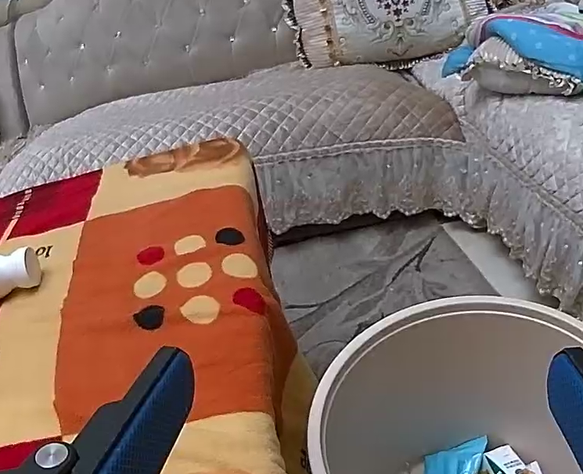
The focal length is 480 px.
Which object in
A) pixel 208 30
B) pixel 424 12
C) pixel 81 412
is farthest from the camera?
pixel 208 30

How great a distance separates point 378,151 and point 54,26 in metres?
1.314

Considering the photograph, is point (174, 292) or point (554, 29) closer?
point (174, 292)

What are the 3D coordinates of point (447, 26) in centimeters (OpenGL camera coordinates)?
(49.7, 69.6, -142.6)

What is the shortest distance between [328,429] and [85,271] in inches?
10.74

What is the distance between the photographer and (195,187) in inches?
22.22

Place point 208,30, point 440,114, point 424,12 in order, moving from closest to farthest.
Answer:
point 440,114 < point 424,12 < point 208,30

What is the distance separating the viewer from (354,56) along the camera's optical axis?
147.0 cm

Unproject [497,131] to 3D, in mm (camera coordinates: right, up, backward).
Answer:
(466, 242, -1014)

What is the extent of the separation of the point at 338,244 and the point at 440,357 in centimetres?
86.7

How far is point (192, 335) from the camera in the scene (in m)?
0.337

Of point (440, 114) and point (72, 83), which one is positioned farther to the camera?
point (72, 83)

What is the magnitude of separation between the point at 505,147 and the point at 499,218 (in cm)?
17.4

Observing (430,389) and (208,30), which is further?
(208,30)

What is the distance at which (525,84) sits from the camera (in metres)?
0.929

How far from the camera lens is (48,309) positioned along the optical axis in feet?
1.315

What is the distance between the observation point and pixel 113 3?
4.917 ft

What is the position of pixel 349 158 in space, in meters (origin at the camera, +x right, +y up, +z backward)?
(0.143, 0.196, -1.193)

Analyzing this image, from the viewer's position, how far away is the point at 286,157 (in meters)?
1.182

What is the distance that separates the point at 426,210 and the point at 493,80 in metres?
0.466

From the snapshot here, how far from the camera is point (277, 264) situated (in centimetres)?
125.1

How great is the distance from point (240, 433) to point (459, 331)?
23.9 cm

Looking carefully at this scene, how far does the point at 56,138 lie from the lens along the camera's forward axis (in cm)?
131.0
